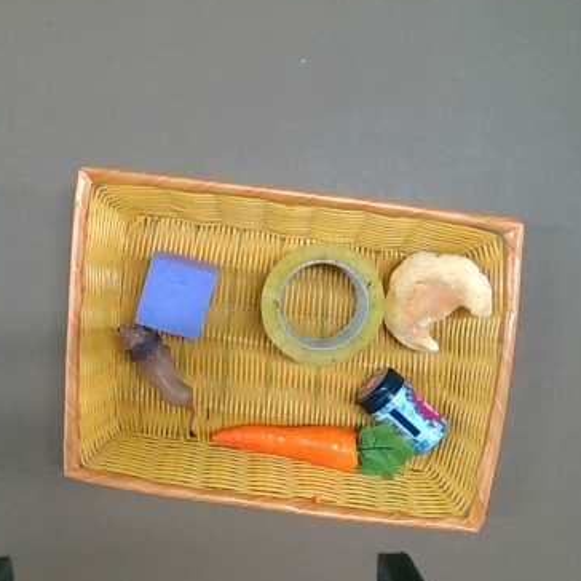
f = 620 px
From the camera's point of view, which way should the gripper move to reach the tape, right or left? right
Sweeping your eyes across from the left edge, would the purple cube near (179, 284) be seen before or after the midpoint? before
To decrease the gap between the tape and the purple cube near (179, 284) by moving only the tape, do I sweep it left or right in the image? left
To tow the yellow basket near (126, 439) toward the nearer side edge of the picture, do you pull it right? no
